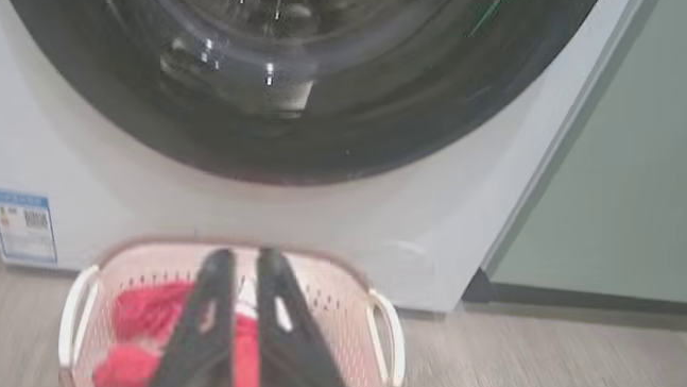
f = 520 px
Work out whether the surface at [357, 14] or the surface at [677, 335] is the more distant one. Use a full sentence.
Between the surface at [357, 14] and the surface at [677, 335], the greater distance from the camera belongs to the surface at [677, 335].
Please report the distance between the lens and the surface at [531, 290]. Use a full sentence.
The surface at [531, 290] appears at a camera distance of 78.6cm.
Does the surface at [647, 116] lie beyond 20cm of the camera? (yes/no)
Yes.
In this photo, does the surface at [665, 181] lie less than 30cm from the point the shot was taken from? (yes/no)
No.
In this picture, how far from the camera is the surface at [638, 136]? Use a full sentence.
The photo places the surface at [638, 136] at a depth of 62.5cm.
